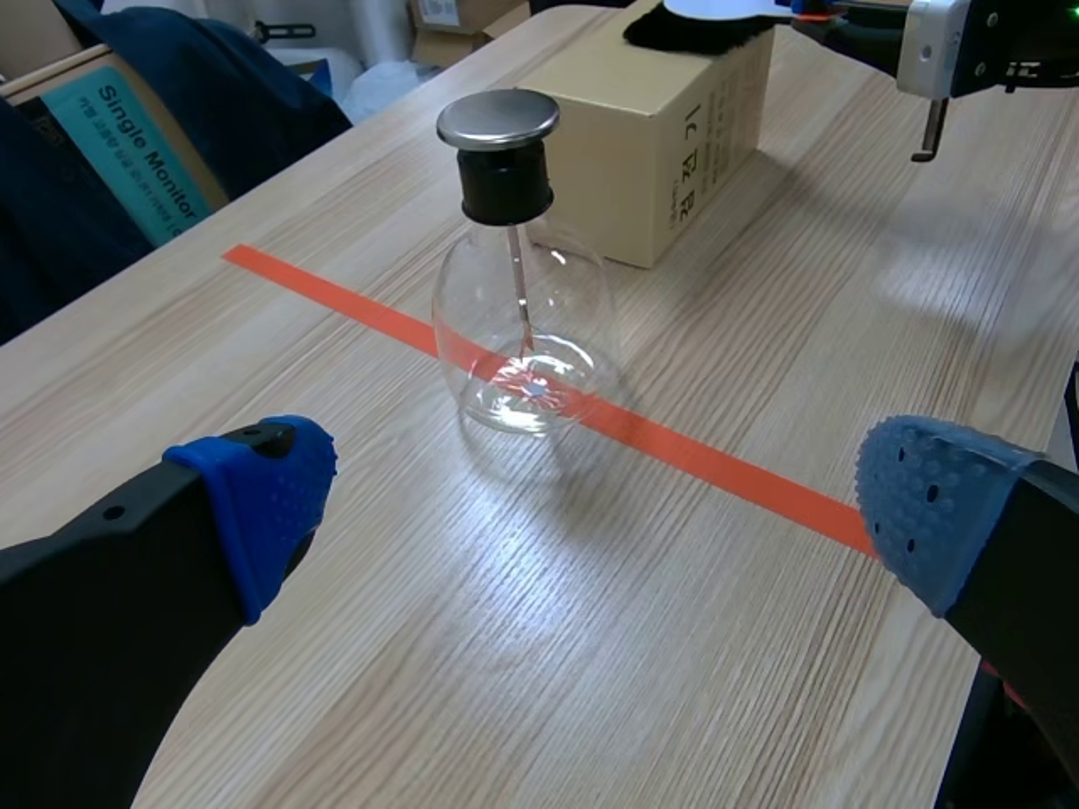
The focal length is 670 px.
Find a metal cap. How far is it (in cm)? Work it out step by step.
Pixel: (496, 118)
Edge pixels: (437, 120), (557, 120)
Apparent size = 557 - 437 = 120 px
Real size ≈ 4.7 cm
Depth = focal length · real size / apparent size = 670 · 4.7 / 120 = 26.2 cm
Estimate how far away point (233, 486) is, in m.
0.085
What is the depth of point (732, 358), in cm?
36.8
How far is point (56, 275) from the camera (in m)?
0.511
